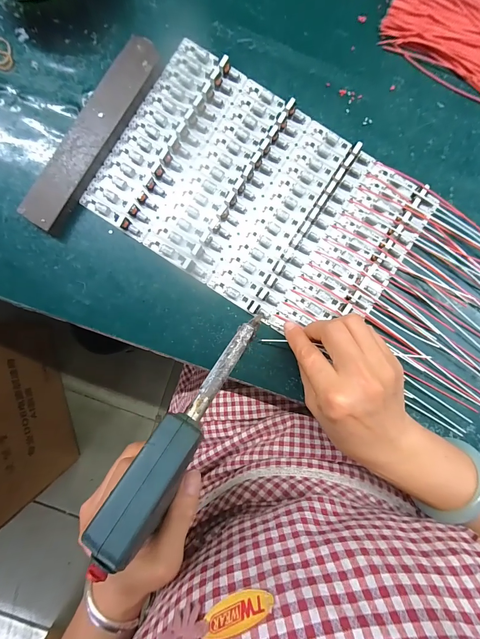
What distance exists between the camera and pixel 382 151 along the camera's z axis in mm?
295

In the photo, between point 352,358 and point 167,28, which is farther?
point 167,28

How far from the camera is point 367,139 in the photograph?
294mm

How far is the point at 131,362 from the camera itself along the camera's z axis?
1057mm

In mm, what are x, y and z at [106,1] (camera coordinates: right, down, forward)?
(-131, -313, 291)

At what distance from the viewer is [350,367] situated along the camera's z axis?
0.213 metres

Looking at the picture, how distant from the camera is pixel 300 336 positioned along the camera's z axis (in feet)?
0.831

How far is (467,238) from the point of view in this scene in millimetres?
285

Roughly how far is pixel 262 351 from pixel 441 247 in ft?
0.669

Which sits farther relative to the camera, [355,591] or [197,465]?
[197,465]

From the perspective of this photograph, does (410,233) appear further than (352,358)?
Yes

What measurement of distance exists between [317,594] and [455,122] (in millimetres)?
415

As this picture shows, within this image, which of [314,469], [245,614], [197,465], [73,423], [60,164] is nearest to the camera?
[245,614]

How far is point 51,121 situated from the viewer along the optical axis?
11.42 inches

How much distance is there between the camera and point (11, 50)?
0.947ft

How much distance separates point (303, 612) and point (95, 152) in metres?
0.380

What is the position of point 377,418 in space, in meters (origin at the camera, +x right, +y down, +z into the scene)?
(0.100, 0.072, 0.214)

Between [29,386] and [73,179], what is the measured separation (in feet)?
2.604

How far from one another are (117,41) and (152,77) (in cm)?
5.6

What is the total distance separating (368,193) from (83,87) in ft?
0.980

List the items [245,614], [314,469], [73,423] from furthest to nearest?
[73,423] → [314,469] → [245,614]

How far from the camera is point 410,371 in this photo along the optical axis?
0.290 metres

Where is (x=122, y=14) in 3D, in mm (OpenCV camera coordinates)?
(-117, -303, 294)
